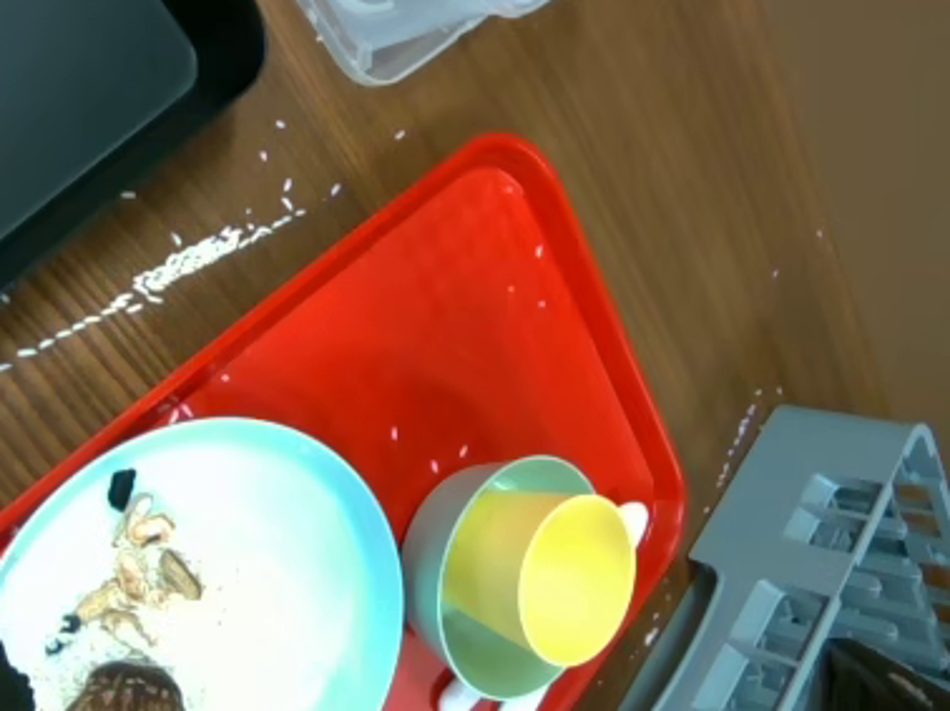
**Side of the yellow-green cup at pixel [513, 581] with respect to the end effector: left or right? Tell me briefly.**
It's right for the yellow-green cup at pixel [513, 581].

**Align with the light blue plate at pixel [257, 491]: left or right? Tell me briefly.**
left

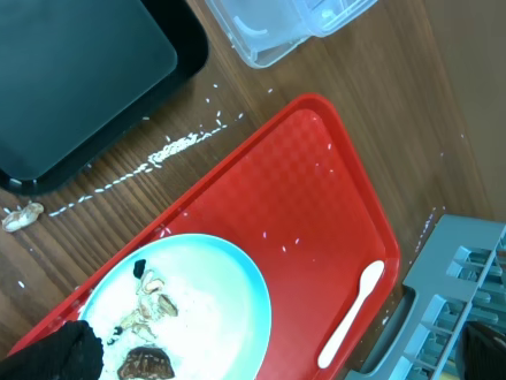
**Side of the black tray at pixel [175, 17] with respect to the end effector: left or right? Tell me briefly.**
It's left for the black tray at pixel [175, 17].

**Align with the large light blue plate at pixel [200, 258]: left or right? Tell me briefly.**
left

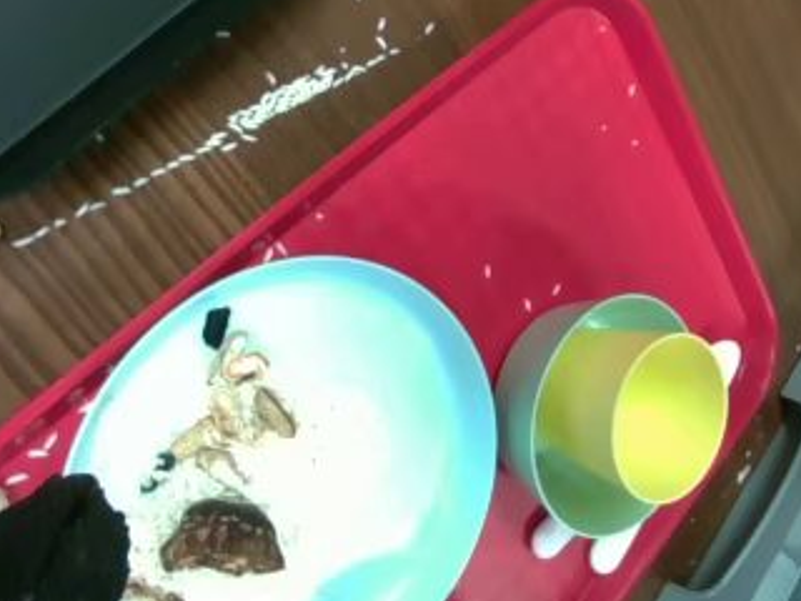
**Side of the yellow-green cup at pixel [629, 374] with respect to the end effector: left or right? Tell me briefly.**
It's right for the yellow-green cup at pixel [629, 374].

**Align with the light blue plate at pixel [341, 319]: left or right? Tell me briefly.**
left

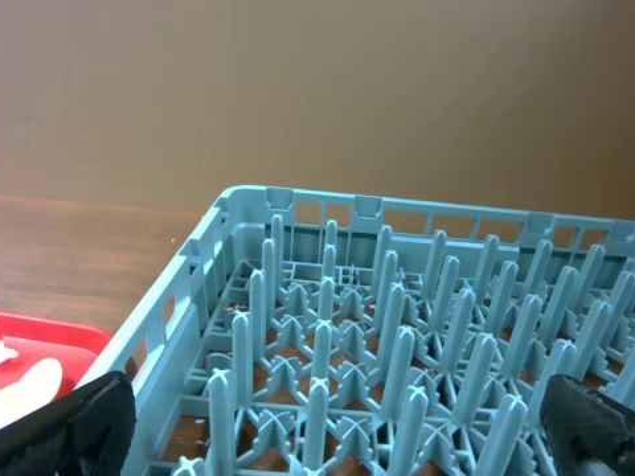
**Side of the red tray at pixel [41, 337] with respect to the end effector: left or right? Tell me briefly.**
It's left for the red tray at pixel [41, 337].

